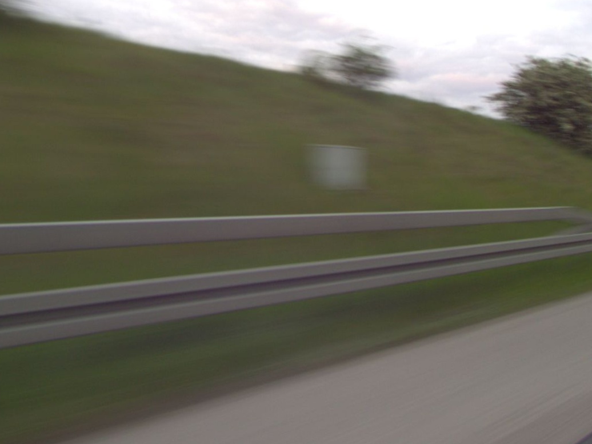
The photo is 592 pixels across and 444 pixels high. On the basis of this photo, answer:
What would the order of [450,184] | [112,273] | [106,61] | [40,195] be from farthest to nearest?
1. [450,184]
2. [106,61]
3. [40,195]
4. [112,273]

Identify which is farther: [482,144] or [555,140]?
[555,140]

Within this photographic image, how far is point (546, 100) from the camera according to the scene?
104ft

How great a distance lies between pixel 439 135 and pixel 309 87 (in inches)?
222

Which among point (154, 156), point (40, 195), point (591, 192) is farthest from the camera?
point (591, 192)

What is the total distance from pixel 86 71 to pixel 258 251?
7418mm

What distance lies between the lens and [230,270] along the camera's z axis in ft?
25.8

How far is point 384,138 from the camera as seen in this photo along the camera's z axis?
60.3 ft

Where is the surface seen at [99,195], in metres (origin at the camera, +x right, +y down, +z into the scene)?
(-2.87, -0.38, 8.15)

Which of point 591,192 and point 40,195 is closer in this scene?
point 40,195

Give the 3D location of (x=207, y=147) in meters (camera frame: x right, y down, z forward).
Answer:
(-1.83, -1.48, 11.52)

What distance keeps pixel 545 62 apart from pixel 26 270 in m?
32.7

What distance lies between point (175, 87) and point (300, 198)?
207 inches

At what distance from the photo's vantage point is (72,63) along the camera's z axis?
13.7 metres

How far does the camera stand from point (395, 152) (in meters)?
16.4

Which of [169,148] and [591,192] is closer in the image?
[169,148]

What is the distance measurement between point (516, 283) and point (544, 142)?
76.7 feet

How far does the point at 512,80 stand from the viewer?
3306cm

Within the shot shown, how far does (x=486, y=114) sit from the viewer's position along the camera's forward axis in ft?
100

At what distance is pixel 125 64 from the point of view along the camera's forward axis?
15.4m

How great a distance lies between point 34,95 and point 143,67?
203 inches

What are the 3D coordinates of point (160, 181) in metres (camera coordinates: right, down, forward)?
(-2.28, -0.66, 9.43)

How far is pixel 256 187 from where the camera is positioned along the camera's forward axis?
1078 cm
